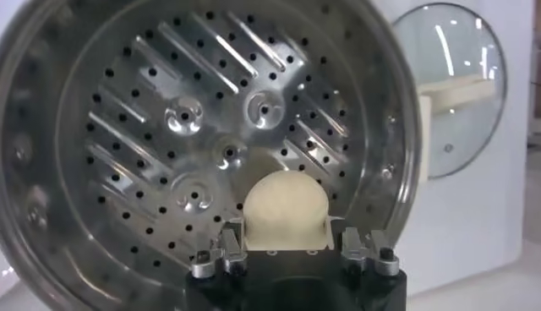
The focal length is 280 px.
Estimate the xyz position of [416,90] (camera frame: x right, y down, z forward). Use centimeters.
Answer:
(11.1, -5.4, 21.5)

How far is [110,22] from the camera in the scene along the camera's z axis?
0.709 feet

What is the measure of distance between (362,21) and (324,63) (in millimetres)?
65

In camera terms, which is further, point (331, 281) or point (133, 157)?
point (133, 157)

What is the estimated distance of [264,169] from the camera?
0.27 m

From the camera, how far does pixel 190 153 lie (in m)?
0.25

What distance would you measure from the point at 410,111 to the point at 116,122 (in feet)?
0.80

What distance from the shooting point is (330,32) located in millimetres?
254

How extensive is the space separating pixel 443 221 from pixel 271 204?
0.44 m

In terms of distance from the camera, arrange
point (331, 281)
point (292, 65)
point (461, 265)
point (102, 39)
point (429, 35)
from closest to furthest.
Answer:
point (331, 281) < point (102, 39) < point (292, 65) < point (429, 35) < point (461, 265)

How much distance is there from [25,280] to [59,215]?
56 millimetres

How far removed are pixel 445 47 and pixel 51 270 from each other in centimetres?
58.6

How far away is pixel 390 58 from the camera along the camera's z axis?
0.693 feet

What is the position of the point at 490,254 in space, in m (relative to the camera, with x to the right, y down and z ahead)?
(0.445, 0.192, 0.562)

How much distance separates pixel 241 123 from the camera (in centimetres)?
26.0

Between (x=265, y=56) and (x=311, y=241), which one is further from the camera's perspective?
(x=265, y=56)

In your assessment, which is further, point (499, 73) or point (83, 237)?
point (499, 73)

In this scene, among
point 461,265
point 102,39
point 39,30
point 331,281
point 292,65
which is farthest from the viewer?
point 461,265

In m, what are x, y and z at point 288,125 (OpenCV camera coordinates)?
(0.015, -0.034, 0.270)

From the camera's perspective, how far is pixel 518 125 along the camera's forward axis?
527 millimetres

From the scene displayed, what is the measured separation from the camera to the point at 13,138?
178 mm

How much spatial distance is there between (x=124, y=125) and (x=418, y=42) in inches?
17.90

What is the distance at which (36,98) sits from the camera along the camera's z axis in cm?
19.4
